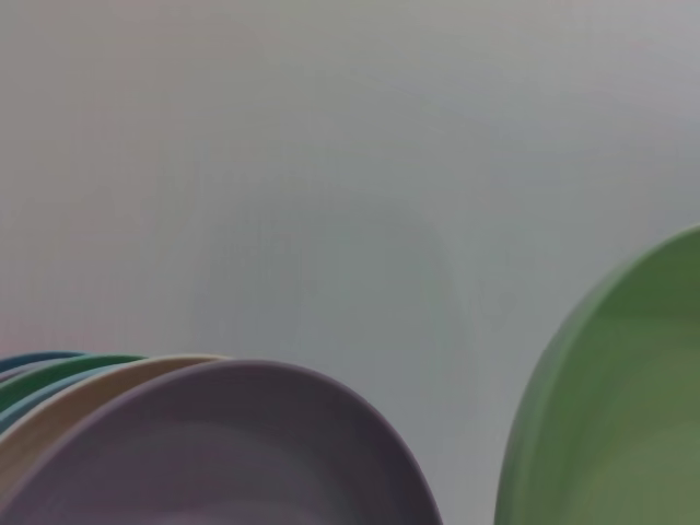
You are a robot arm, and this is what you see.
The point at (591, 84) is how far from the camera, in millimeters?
568
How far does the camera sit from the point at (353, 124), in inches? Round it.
19
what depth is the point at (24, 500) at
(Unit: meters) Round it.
0.20
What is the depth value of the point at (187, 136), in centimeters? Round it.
44
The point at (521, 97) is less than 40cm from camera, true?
nope
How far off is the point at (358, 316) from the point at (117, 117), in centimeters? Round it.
21
